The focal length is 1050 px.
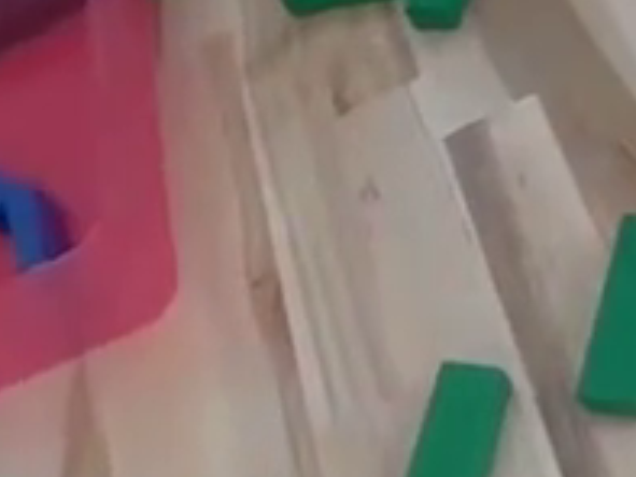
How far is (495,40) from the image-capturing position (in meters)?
0.479

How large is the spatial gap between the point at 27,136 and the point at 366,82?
205 millimetres

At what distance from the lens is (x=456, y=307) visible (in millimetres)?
412

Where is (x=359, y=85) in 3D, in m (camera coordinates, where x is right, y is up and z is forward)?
(0.021, 0.071, 0.505)

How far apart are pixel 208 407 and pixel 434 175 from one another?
0.454 feet

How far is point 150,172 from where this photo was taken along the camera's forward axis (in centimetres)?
51.3

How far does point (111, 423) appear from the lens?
464mm

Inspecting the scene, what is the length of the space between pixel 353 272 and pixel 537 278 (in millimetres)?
83

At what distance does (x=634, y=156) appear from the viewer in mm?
412

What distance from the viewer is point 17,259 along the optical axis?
52.4 cm

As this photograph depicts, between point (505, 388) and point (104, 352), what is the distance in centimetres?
20.1

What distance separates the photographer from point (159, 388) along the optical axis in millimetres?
462

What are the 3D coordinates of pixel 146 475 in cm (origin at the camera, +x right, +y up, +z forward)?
(-7.1, -10.0, 43.9)

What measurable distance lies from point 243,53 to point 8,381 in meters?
0.203

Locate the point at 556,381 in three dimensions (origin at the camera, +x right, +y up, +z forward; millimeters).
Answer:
(88, -53, 375)

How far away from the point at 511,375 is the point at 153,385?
166 mm

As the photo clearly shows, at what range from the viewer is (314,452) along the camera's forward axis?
40.7 centimetres

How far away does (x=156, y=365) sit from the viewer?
47.0 cm
